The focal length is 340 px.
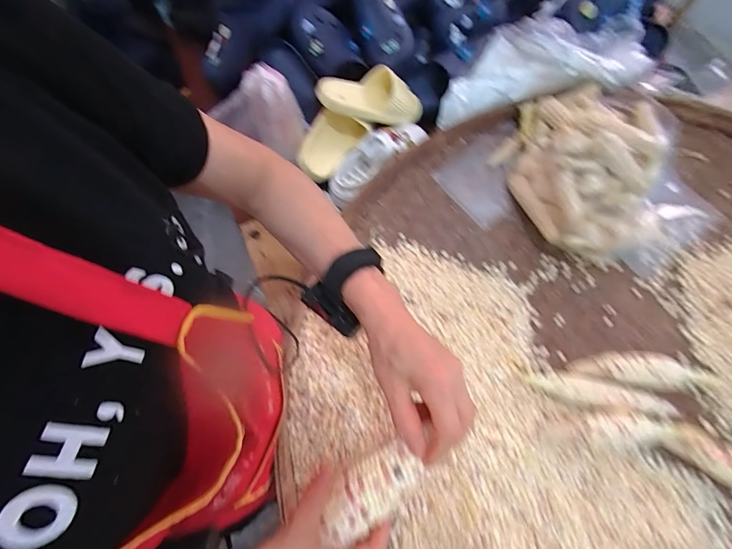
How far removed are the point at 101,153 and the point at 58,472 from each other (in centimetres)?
15.9

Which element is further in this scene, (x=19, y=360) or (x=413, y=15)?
(x=413, y=15)

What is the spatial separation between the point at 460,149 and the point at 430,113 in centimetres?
13.2

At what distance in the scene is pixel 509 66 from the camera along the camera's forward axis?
0.683 meters

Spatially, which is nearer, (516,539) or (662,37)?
(516,539)

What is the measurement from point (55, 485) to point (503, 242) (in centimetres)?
70.4

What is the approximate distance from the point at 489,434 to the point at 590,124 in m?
0.561

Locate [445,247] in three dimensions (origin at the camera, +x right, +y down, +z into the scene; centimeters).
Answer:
(16.5, -5.6, 70.5)

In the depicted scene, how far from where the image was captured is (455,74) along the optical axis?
0.715 m

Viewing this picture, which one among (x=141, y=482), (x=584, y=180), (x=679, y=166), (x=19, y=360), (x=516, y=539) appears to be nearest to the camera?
(x=19, y=360)

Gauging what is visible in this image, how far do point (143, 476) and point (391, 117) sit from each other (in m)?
0.707

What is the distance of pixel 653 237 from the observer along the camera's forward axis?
0.678 meters

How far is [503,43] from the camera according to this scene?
67.8 cm

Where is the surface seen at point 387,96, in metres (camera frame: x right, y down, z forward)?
(0.046, -0.371, 0.710)

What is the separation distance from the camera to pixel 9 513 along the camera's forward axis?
0.449ft

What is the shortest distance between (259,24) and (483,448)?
94.0 cm

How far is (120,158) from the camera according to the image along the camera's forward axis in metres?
0.198

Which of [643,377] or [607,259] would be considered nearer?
[643,377]

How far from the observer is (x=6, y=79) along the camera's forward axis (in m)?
0.157

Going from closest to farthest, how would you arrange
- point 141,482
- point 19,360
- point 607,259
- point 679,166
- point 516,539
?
point 19,360, point 141,482, point 516,539, point 607,259, point 679,166

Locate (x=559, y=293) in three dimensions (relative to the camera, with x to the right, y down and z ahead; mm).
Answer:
(374, 37, 661)

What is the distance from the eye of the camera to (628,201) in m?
0.621

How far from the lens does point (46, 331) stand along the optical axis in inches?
6.23
